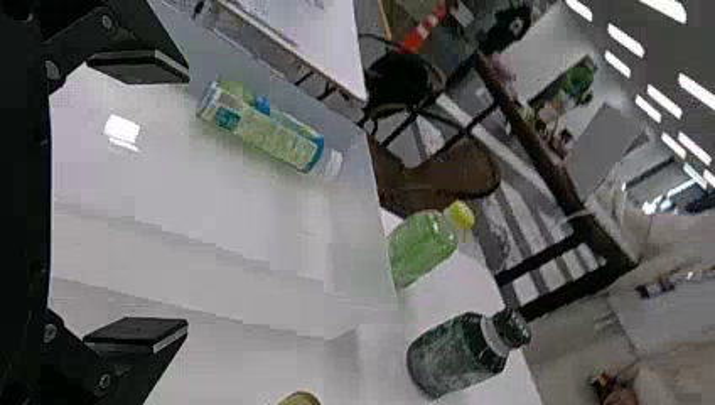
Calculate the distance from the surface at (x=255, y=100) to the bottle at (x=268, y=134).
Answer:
Approx. 4.1 cm
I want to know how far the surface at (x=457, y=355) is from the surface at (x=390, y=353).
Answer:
Approx. 7.7 cm
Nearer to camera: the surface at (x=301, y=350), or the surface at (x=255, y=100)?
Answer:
The surface at (x=301, y=350)
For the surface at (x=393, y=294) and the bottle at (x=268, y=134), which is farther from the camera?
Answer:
The bottle at (x=268, y=134)
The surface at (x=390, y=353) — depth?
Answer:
Approx. 40.6 cm
